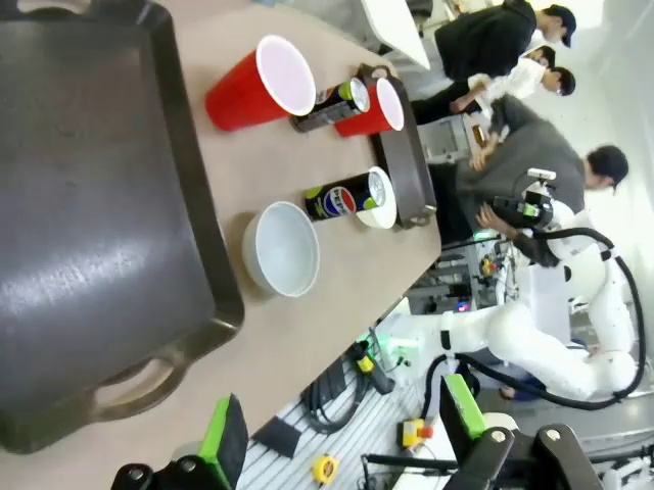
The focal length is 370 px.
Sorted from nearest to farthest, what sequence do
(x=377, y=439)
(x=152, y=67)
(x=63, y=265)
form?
(x=63, y=265) < (x=152, y=67) < (x=377, y=439)

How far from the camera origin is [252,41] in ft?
1.624

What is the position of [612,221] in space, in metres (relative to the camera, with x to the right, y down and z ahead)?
(3.066, -0.335, 3.006)

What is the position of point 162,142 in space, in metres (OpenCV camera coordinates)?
(-0.171, -0.121, 0.370)

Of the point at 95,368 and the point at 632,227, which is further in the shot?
the point at 632,227

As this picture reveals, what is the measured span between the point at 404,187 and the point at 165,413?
0.645m

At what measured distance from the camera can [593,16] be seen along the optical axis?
2.476m

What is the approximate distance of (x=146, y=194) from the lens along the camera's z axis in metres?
0.348

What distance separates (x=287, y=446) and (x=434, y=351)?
453mm

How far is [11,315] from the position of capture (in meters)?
0.217

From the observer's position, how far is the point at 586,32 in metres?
2.672

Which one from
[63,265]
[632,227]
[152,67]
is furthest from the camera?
[632,227]

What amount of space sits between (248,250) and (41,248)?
0.731ft

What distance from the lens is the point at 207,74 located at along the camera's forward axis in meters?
0.423

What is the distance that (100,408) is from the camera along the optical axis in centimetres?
27.1

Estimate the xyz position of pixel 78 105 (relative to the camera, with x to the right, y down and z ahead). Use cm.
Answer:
(-22.7, -13.9, 27.9)

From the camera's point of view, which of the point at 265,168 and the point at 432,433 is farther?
the point at 432,433

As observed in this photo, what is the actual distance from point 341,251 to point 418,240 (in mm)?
326

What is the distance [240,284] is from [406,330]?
0.636 m

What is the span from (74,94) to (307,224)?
31.8 cm

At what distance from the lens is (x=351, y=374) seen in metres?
0.818

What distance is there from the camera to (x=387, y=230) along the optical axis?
74.2 cm

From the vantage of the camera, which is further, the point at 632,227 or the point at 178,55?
the point at 632,227
